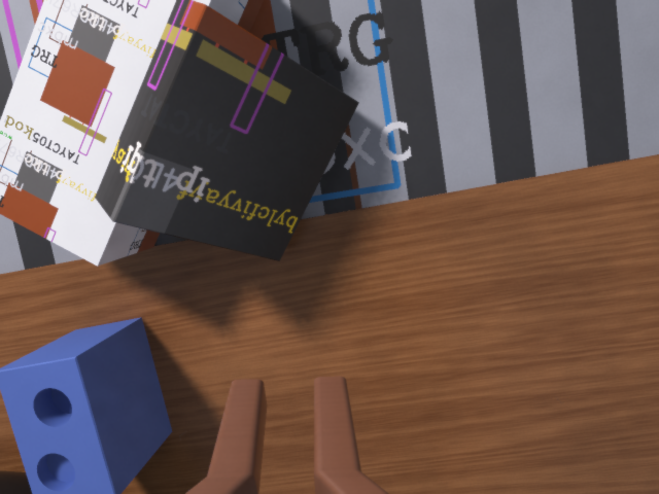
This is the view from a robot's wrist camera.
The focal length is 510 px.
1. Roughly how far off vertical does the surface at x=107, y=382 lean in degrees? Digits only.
0
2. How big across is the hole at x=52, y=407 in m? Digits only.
0.016
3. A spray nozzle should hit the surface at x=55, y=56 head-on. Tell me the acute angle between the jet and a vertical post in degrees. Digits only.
0
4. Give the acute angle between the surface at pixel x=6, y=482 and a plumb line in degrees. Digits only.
7
